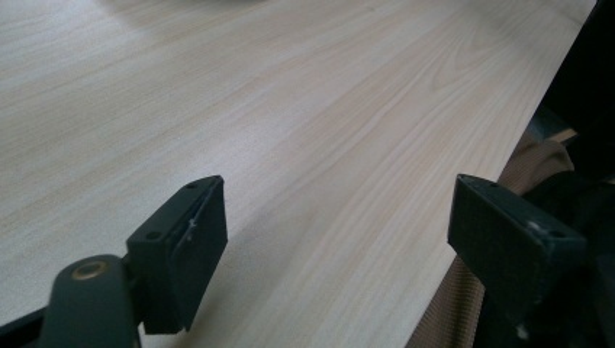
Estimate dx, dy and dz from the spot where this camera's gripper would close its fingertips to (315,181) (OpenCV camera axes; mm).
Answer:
(-6, -4, 48)

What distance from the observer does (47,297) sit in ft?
0.351

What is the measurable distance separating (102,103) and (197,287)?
4.37 inches

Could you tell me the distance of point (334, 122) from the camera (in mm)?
182

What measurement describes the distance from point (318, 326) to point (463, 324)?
0.452 ft

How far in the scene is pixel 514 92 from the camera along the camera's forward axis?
0.259 m

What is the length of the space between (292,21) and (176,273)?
0.622 ft

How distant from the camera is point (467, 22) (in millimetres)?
287

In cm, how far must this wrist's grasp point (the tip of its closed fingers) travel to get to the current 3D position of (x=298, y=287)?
4.9

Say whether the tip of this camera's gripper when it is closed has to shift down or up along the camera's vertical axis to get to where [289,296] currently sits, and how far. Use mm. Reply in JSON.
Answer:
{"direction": "down", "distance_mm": 44}

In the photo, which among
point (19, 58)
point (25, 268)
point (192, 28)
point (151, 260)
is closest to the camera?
point (151, 260)

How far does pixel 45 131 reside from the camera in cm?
13.0

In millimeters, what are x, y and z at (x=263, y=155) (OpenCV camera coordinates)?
(-22, -9, 158)

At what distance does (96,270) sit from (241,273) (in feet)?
0.241

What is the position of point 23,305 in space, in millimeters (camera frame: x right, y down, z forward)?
(-95, 44, 104)

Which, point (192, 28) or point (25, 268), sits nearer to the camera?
point (25, 268)

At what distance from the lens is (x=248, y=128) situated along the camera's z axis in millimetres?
162

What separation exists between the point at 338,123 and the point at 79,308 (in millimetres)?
151

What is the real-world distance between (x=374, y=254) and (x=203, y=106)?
113mm

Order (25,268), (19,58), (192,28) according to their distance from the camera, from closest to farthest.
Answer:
1. (25,268)
2. (19,58)
3. (192,28)

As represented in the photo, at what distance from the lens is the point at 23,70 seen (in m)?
0.139

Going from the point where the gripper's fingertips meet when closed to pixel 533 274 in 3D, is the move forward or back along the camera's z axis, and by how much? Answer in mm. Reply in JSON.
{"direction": "back", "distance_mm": 48}

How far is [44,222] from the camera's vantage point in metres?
0.116

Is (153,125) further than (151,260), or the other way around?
(153,125)

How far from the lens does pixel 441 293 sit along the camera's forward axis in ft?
0.718

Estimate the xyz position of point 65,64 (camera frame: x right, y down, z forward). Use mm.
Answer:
(-113, -51, 146)

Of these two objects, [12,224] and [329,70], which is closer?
[12,224]
